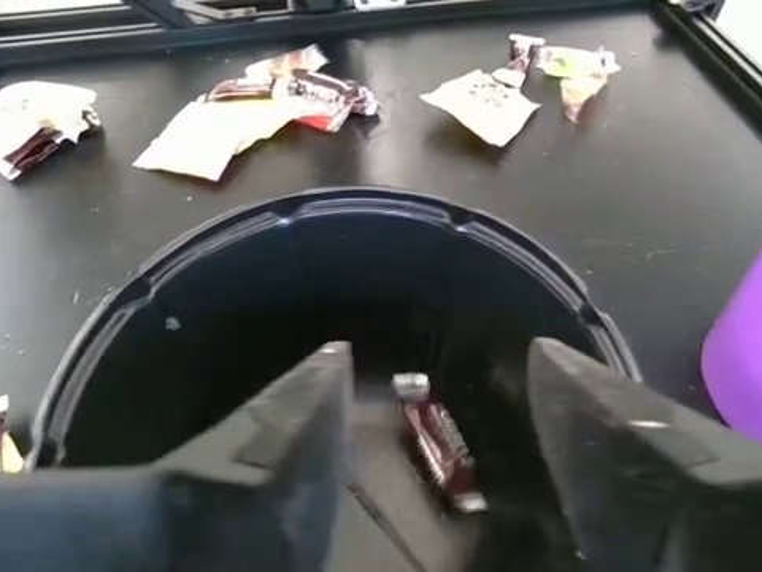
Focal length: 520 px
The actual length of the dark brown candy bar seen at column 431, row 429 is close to 79 millimetres.
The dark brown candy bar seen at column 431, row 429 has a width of 24 millimetres.
